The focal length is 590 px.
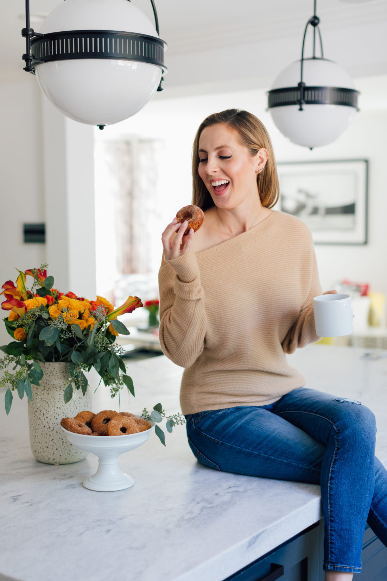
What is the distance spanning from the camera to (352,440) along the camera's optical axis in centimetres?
123

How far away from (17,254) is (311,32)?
2191 mm

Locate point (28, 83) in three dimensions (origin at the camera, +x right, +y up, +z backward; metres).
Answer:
(-1.03, 1.29, -3.65)

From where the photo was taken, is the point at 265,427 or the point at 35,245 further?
the point at 35,245

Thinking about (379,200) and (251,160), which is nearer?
(251,160)

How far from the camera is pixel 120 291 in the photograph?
7.28 meters

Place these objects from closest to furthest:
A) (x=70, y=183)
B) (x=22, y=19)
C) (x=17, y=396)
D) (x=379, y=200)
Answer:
(x=17, y=396)
(x=22, y=19)
(x=70, y=183)
(x=379, y=200)

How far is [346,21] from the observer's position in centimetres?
281

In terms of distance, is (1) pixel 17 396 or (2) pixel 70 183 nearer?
(1) pixel 17 396

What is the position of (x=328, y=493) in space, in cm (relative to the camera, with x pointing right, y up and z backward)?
(28, -42, -121)

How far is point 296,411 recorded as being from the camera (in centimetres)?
144

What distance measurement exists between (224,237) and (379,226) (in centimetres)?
526

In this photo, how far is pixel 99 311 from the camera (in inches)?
52.1

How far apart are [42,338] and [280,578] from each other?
0.69 m

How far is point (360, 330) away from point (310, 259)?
15.2ft

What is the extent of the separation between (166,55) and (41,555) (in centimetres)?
297

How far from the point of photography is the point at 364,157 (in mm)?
6465

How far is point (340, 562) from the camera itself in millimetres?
1161

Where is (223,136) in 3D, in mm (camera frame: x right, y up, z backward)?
(77, 388, -1482)

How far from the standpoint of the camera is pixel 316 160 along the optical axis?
22.2 feet

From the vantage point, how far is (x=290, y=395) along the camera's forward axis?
59.8 inches

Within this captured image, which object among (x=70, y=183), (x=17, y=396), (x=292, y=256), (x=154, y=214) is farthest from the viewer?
(x=154, y=214)

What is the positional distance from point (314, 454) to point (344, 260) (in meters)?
5.60
